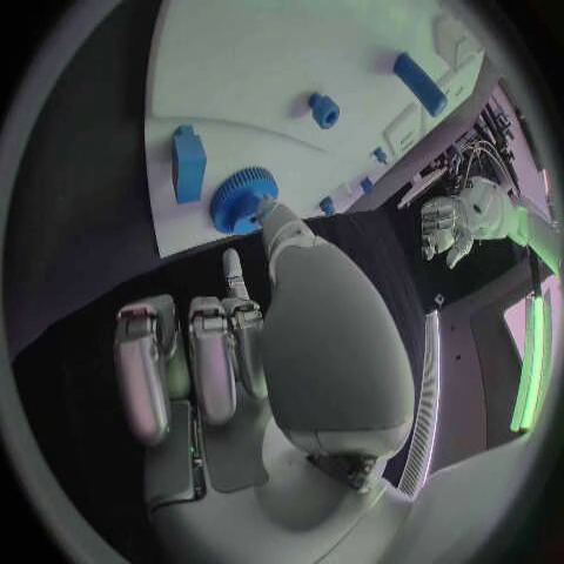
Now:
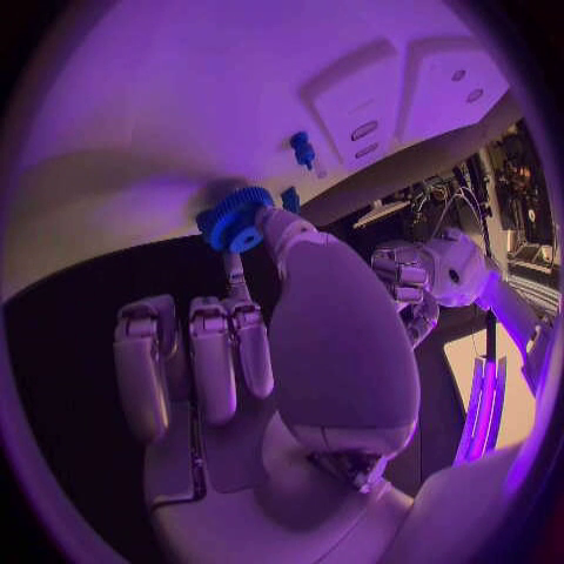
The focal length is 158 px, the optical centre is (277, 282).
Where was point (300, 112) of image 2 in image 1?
[381, 139]
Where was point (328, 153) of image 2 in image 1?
[388, 153]
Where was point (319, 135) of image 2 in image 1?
[385, 146]
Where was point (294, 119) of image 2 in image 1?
[378, 142]
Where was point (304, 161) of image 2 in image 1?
[382, 161]
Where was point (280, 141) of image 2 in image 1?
[370, 153]
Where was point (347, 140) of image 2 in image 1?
[397, 144]
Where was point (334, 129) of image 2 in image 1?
[392, 142]
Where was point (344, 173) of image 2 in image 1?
[394, 161]
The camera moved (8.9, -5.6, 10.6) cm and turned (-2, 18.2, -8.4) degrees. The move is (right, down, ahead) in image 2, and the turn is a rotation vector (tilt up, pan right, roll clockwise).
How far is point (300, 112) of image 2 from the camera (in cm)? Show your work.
In image 1: (381, 139)
Lens distortion: too large to triangulate
Estimated depth ≈ 7.1 cm
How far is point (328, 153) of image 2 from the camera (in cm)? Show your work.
In image 1: (388, 153)
Lens distortion: too large to triangulate
Estimated depth ≈ 12.5 cm
